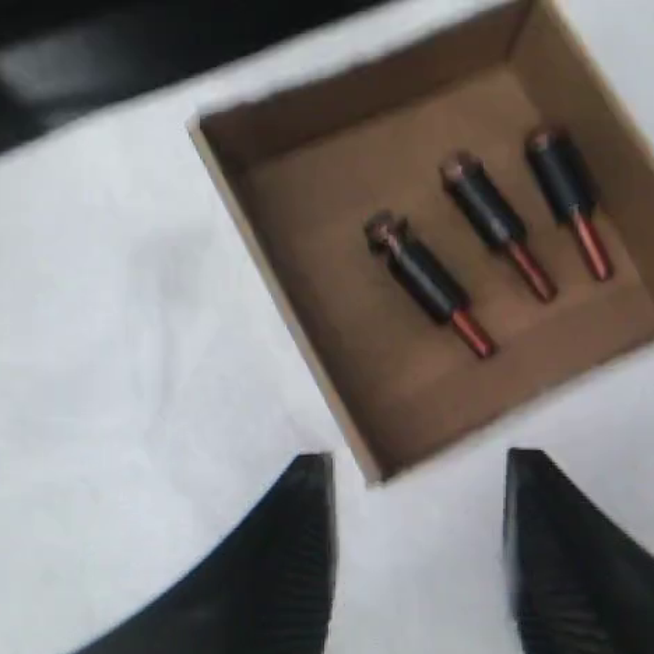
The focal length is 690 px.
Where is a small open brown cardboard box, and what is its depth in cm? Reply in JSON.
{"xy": [344, 210], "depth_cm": 31.7}
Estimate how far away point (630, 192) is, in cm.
30.6
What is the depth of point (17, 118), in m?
0.315
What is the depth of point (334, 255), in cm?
31.1
